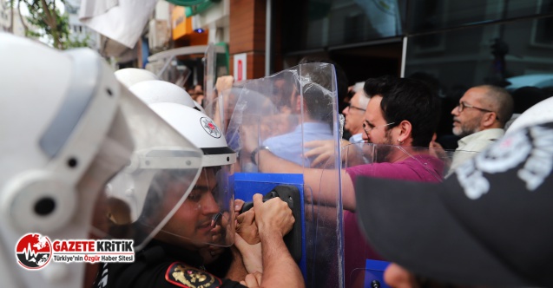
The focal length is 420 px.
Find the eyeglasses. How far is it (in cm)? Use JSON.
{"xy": [466, 105], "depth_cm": 171.7}
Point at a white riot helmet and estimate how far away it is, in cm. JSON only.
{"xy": [208, 180], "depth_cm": 86.9}
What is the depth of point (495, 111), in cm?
165.6
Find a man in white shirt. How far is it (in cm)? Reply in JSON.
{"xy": [480, 120], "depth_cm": 168.8}
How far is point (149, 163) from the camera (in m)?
0.691
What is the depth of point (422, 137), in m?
1.284
